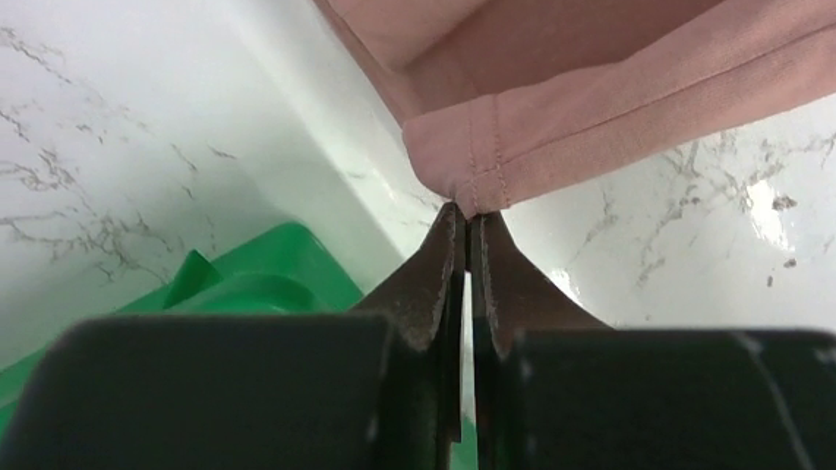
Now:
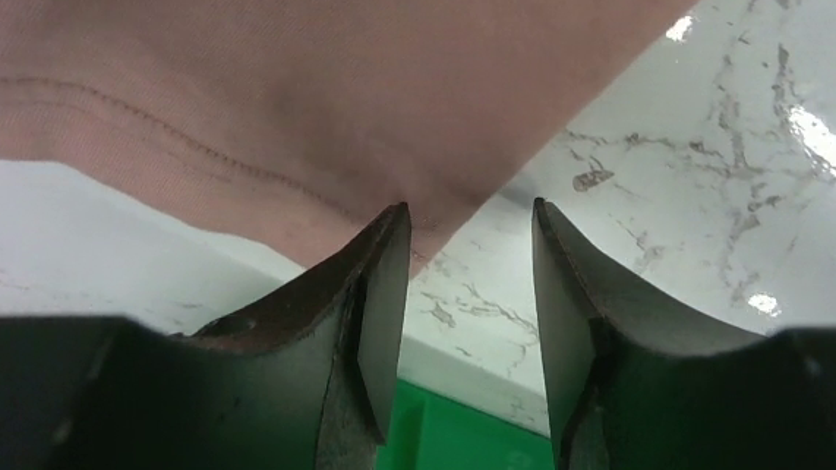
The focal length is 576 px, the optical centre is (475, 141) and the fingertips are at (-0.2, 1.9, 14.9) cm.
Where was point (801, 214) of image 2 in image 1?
[706, 217]
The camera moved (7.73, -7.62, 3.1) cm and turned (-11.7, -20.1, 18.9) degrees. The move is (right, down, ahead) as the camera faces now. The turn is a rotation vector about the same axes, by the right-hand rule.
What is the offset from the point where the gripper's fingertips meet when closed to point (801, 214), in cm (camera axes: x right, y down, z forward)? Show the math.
Same point in image 1: (706, 217)
Lens distortion: small
Without the rotation = (706, 217) rotated by (11.7, 20.1, -18.9) degrees = (988, -35)
Disparity in y = -35 - 214 = -249 px
Pixels from centre = -35 - 141 = -176 px
Depth = (focal length × move down - pixels from centre × move ahead) / disparity = (576 × (-7.62) - (-176) × 3.1) / (-249) = (-4389.12 - (-545.6)) / (-249) = -3843.52 / (-249) = 15.4 cm
Right of the camera = (x - centre x) × depth / focal length = (801 - 475) × 15.4 / 576 = 8.7 cm
Down from the camera = (y - centre y) × depth / focal length = (214 - 141) × 15.4 / 576 = 2.0 cm
From the fingertips = (right, down, depth) - fingertips = (8.7, 2.0, 15.4) - (-0.2, 1.9, 14.9) = (8.9, 0.1, 0.5) cm
Between the fingers? no
